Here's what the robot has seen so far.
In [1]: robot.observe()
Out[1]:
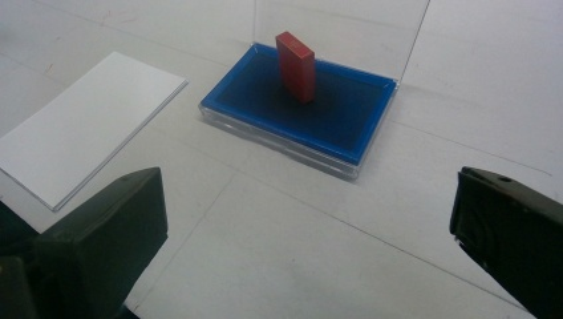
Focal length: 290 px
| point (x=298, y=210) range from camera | 7.4 inches |
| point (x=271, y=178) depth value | 8.0 inches |
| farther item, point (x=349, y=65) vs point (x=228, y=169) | point (x=349, y=65) |
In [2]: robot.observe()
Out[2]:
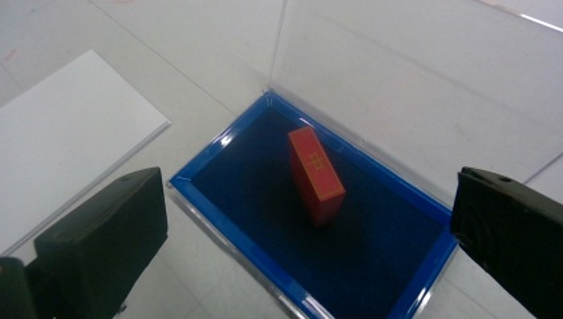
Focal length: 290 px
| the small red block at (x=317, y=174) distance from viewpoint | 4.3 inches |
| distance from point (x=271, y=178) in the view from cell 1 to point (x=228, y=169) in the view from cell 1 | 1.3 inches |
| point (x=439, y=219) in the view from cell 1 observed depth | 6.9 inches |
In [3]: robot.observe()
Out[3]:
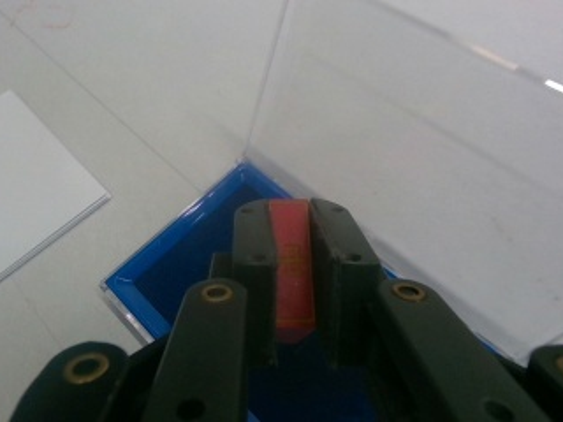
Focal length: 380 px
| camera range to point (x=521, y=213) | 7.4 inches |
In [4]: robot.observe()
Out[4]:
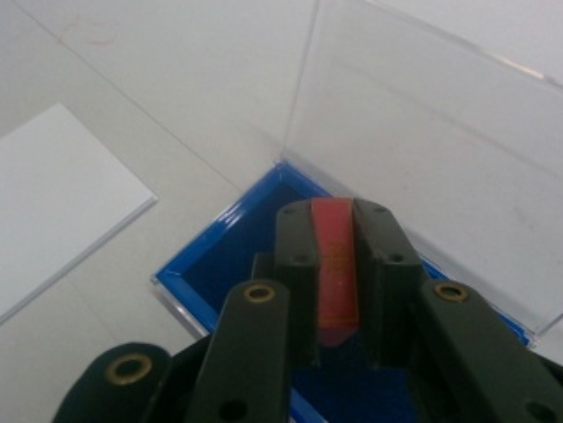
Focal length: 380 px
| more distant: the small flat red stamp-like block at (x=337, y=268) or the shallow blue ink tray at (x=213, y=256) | the shallow blue ink tray |
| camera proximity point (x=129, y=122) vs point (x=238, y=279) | point (x=238, y=279) |
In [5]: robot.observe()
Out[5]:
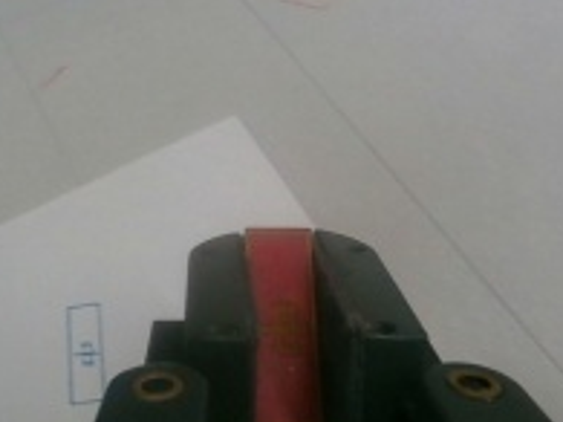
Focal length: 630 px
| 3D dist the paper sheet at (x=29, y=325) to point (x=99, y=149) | 2.7 inches |
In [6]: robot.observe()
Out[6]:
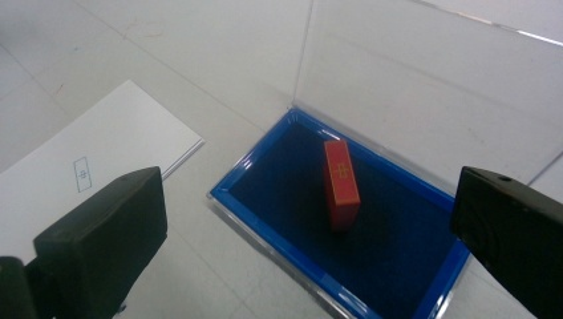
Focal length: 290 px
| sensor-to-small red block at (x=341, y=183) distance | 4.9 inches |
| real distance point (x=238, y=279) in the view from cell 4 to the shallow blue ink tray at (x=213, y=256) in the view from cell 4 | 0.6 inches |
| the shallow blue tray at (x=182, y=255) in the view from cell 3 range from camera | 6.1 inches |
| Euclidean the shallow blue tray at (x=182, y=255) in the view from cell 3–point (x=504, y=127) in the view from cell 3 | 7.2 inches |
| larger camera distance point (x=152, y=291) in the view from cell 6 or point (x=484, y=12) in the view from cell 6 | point (x=484, y=12) in the view from cell 6 |
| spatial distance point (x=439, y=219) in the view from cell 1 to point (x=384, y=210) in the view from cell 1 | 1.3 inches |
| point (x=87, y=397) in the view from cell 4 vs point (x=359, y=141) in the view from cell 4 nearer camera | point (x=87, y=397) in the view from cell 4 |
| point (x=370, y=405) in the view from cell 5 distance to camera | 3.0 inches |
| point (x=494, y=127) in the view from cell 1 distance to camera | 8.1 inches |
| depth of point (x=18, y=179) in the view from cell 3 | 7.4 inches |
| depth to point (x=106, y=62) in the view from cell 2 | 8.9 inches |
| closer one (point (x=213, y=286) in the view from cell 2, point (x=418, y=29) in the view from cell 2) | point (x=213, y=286) in the view from cell 2 |
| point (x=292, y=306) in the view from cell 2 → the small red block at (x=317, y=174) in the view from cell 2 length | 2.5 inches |
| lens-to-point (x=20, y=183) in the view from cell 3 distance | 7.4 inches |
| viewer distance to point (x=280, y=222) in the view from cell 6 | 6.3 inches |
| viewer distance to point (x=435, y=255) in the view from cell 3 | 6.9 inches |
